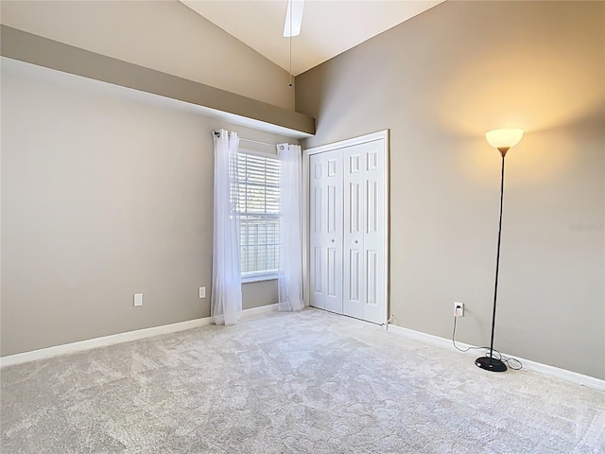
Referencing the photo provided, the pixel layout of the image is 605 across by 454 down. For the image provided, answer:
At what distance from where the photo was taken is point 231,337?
134 inches

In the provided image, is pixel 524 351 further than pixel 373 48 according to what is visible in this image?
No

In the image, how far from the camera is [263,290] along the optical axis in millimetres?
4395

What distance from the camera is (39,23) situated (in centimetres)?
281

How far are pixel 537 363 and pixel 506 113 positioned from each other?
81.3 inches

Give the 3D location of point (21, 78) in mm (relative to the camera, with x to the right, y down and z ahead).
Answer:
(-2320, -1228, 2717)

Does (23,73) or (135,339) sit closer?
(23,73)

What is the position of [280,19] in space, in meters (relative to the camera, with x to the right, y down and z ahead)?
(-0.25, -2.35, 3.74)

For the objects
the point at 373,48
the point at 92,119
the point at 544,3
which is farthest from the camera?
the point at 373,48

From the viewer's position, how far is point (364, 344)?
3.21m

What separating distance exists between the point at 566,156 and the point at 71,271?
4.23 m

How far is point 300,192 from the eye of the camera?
455 centimetres

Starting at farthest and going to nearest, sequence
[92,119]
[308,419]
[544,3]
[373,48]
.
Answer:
[373,48] → [92,119] → [544,3] → [308,419]

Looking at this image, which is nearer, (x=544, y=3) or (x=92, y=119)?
(x=544, y=3)

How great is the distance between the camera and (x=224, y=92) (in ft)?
12.0

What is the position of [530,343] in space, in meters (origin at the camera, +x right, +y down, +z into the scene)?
(1.85, 0.95, 2.67)

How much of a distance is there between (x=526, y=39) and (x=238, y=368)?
3.53 m

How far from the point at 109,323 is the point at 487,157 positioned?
3.85 m

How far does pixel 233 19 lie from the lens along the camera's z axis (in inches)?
150

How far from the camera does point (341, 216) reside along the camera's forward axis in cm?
423

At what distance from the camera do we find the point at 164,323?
11.6 ft

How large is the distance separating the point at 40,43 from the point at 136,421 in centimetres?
281

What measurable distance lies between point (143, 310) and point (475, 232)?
132 inches
